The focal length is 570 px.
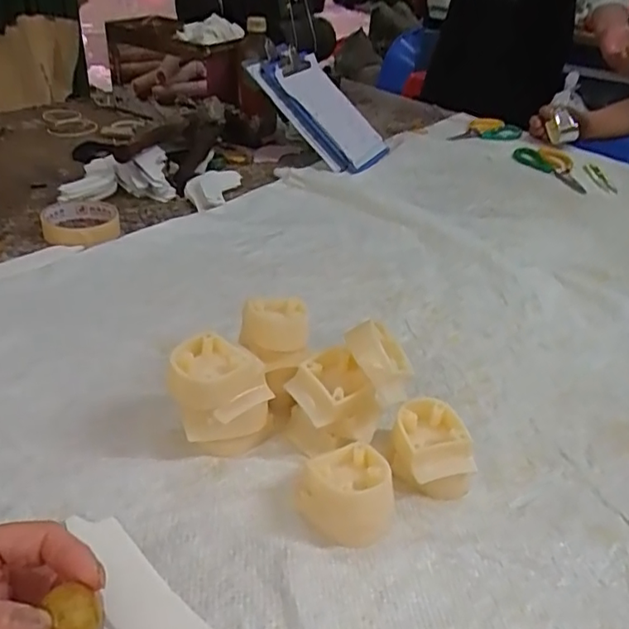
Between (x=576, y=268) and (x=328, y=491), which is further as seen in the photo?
(x=576, y=268)

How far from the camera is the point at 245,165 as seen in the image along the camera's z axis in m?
0.94

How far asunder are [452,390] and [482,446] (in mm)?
67

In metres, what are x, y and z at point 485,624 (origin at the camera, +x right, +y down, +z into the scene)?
(0.097, 0.177, 0.323)

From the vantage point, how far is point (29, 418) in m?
0.42

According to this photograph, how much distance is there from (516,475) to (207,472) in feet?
0.74

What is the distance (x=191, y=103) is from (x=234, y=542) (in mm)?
849

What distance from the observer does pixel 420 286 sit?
0.64 meters

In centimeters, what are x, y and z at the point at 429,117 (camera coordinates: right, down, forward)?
(26.3, -44.9, 128.7)

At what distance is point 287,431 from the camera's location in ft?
1.42

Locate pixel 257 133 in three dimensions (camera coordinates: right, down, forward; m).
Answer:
(-0.101, -0.322, 1.008)

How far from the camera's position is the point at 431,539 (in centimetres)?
36.7

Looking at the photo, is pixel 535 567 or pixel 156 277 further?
pixel 156 277

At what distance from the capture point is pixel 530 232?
78.5 centimetres

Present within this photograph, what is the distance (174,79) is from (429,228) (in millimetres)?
578

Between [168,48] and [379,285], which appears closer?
[379,285]

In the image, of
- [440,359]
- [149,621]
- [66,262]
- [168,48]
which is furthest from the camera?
[168,48]

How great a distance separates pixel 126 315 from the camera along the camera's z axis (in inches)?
21.31

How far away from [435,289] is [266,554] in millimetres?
379

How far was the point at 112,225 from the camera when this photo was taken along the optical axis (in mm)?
661

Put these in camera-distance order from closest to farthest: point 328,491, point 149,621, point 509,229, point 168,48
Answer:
1. point 149,621
2. point 328,491
3. point 509,229
4. point 168,48

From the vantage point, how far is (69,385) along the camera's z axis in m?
0.45

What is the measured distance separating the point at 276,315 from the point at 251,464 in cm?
11.1
